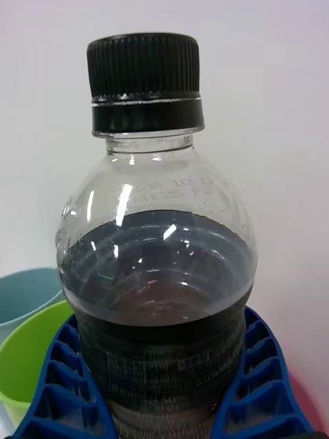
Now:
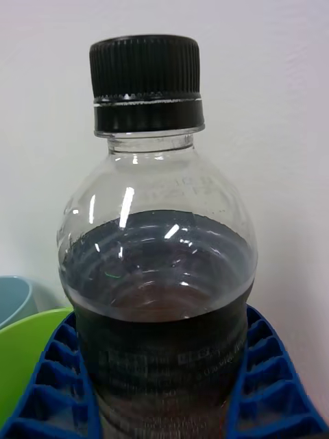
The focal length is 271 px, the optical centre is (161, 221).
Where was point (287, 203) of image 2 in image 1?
[293, 204]
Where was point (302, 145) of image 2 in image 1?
[306, 154]
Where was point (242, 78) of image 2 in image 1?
[253, 98]
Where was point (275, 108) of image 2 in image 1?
[282, 122]
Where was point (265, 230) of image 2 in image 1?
[274, 229]
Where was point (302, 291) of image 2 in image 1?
[308, 284]
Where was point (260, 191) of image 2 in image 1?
[269, 193]
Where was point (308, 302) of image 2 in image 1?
[313, 295]
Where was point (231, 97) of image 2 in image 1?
[244, 114]
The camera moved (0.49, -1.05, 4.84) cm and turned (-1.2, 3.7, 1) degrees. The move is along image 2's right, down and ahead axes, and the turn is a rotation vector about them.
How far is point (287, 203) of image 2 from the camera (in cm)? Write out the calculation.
Same point in image 1: (293, 204)
Lens distortion: small
With the camera's turn undone = (293, 204) rotated by (1.2, -3.7, -1) degrees = (272, 197)
Parallax in x = 272 - 287 = -15 px
Pixels from centre = 272 - 161 = 111 px
Depth = (focal length * move right - pixels from centre * move ahead) / parallax = (271 * 0.49 - 111 * 4.84) / (-15) = (132.79 - 537.24) / (-15) = -404.45 / (-15) = 27.0 cm
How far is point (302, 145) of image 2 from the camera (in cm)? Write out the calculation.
Same point in image 1: (306, 154)
Lens distortion: small
With the camera's turn undone = (306, 154) rotated by (1.2, -3.7, -1) degrees = (284, 148)
Parallax in x = 284 - 302 = -18 px
Pixels from centre = 284 - 161 = 123 px
Depth = (focal length * move right - pixels from centre * move ahead) / parallax = (271 * 0.49 - 123 * 4.84) / (-18) = (132.79 - 595.32) / (-18) = -462.53 / (-18) = 25.7 cm
